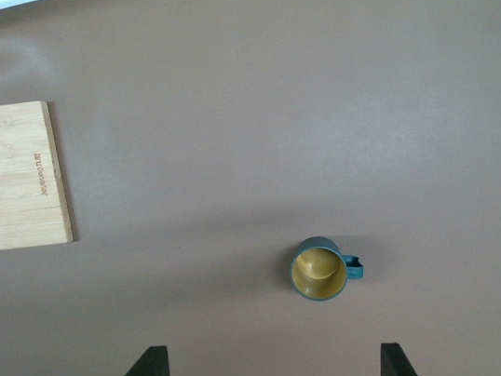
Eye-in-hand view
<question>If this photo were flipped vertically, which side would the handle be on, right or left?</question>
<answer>Right</answer>
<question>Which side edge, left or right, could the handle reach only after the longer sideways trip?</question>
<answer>Left</answer>
